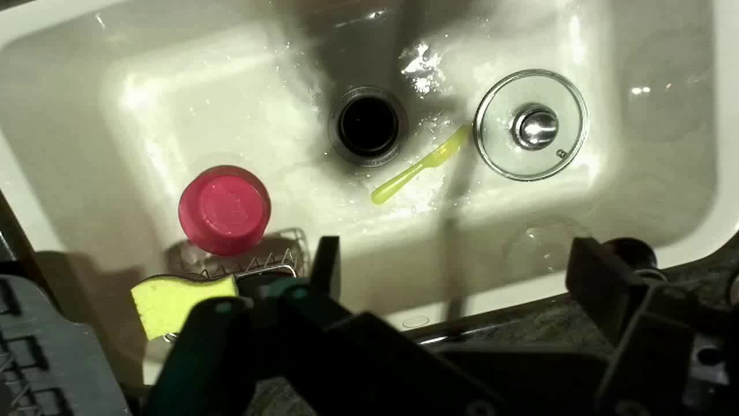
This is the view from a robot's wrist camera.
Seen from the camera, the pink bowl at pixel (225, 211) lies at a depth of 61.9 cm.
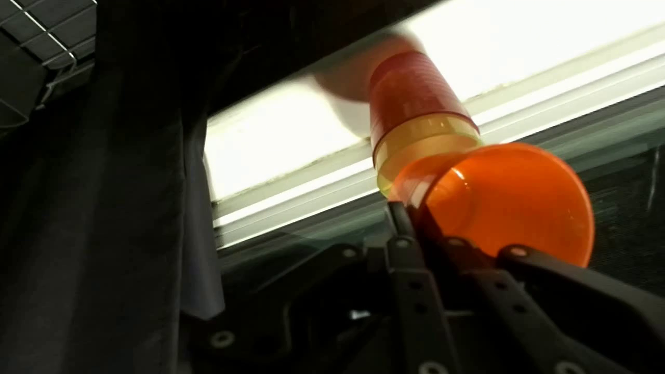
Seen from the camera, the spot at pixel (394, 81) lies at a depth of 27.1 cm.
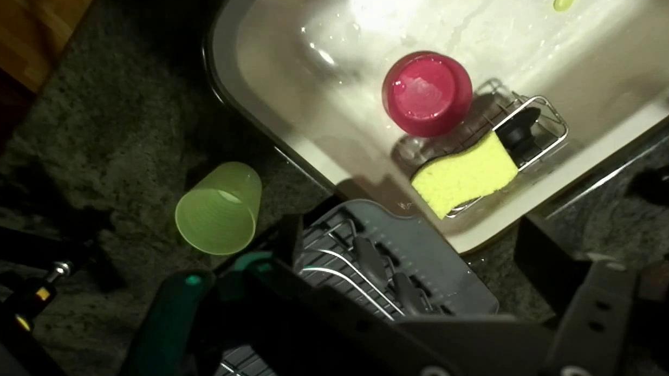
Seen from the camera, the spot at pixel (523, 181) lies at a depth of 49.7 cm.
